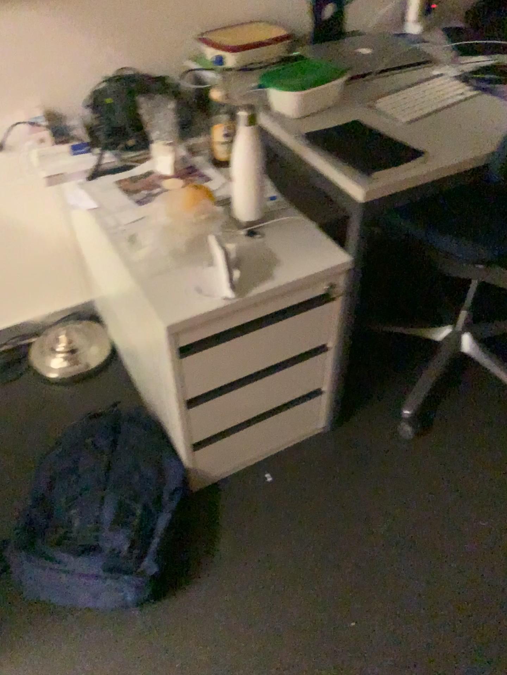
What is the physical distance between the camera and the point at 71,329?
1860 mm

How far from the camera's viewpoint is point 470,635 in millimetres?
1211

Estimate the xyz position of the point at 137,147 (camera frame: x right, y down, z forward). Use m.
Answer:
(-0.29, -0.47, 1.44)

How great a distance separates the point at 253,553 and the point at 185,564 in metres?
0.16

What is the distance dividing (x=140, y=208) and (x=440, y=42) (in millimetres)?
1056

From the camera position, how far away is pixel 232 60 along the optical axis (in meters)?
1.50

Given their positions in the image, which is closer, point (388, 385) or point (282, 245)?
point (282, 245)

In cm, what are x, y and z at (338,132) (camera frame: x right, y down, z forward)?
(20, -46, 132)

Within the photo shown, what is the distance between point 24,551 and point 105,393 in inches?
21.1

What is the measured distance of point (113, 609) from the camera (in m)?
1.25

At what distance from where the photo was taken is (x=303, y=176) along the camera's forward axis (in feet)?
6.82

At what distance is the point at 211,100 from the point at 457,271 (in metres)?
0.85

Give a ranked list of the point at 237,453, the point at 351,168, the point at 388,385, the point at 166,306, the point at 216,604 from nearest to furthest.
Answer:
the point at 166,306 → the point at 351,168 → the point at 216,604 → the point at 237,453 → the point at 388,385

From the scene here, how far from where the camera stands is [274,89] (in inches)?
53.3

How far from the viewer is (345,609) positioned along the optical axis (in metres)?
1.25

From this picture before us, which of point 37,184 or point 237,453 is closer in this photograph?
point 237,453

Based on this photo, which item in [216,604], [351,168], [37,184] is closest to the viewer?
[351,168]

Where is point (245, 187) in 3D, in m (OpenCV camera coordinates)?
(-0.01, -0.31, 1.22)

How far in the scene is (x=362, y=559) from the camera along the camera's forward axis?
4.36 ft

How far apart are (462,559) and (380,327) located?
2.47 feet

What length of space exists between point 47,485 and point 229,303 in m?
0.69

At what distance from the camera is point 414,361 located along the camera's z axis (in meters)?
1.79

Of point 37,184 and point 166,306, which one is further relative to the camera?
point 37,184
